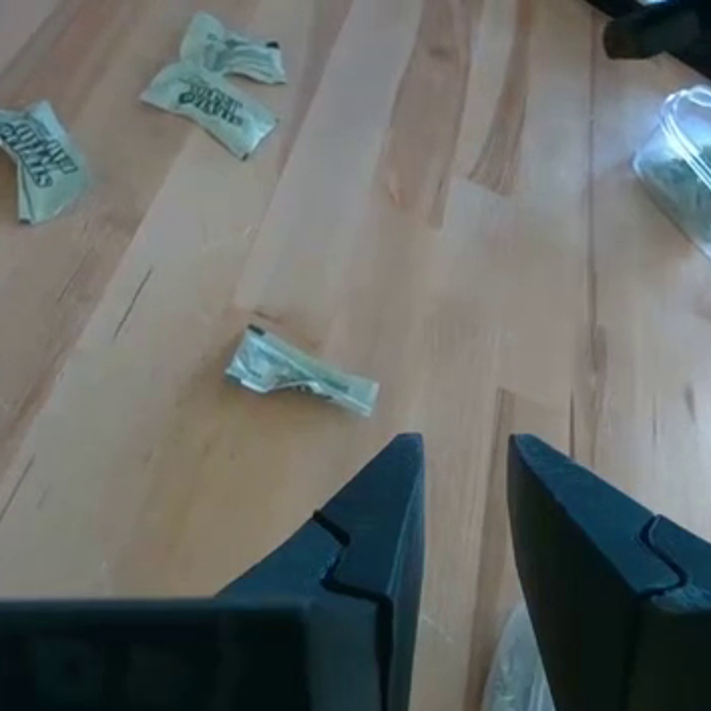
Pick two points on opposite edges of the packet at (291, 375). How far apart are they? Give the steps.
True size ≈ 6.1 cm
Endpoints: (235, 349), (371, 413)
Apparent size = √((371 - 235)² + (413 - 349)²) = 150 px
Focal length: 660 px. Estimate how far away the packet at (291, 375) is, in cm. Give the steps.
Depth = focal length · true size / apparent size = 660 · 6.1 / 150 = 26.8 cm
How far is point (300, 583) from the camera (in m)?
0.061
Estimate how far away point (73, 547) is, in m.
0.211
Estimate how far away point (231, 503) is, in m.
0.240
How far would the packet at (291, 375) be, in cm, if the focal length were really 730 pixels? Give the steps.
Depth = focal length · true size / apparent size = 730 · 6.1 / 150 = 29.7 cm
